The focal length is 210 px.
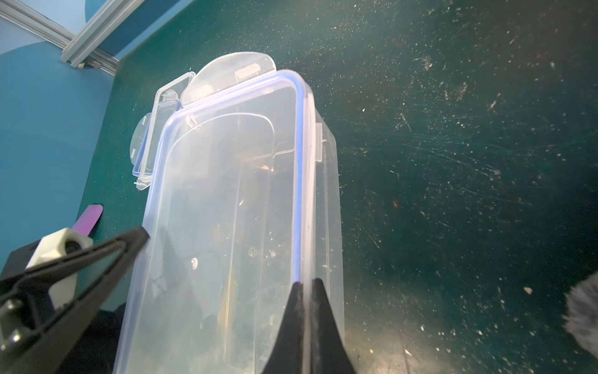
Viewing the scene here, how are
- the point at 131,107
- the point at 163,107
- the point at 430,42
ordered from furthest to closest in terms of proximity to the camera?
the point at 131,107, the point at 163,107, the point at 430,42

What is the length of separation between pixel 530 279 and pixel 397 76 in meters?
0.161

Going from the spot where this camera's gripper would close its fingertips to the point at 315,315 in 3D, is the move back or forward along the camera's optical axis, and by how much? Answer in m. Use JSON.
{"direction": "back", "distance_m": 0.021}

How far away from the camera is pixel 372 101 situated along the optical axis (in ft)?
0.633

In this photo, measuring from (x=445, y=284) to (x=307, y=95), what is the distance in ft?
0.475

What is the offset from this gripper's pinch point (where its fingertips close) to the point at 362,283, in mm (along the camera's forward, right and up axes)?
(68, 44, -26)

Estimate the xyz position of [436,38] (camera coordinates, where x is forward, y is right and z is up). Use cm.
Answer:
(17.9, 11.7, 10.9)

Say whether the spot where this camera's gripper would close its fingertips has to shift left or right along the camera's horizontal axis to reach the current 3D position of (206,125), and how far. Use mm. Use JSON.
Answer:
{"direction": "left", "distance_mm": 74}

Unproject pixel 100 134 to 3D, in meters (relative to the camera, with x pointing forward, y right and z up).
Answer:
(0.510, -0.486, 0.095)

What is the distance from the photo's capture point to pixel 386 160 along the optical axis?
0.175m

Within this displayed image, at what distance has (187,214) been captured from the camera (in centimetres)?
14.9

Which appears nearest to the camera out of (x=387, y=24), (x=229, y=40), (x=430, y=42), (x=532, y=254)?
(x=532, y=254)

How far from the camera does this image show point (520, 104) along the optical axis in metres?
0.142

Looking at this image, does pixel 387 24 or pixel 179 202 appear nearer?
pixel 179 202

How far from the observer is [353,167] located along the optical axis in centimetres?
18.7

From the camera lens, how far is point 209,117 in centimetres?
15.4

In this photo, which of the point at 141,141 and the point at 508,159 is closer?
the point at 508,159

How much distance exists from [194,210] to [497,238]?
0.663 ft

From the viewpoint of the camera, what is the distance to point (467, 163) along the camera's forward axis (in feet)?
0.488

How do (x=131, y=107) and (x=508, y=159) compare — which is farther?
(x=131, y=107)

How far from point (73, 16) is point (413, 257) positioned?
0.821 metres

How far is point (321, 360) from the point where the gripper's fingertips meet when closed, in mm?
36

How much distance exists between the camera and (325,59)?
0.229m

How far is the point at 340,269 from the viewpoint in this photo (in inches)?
6.79

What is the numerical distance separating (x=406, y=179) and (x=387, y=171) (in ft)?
0.052

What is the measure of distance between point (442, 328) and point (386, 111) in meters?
0.154

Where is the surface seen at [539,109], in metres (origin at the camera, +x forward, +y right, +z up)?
(0.137, 0.158, 0.040)
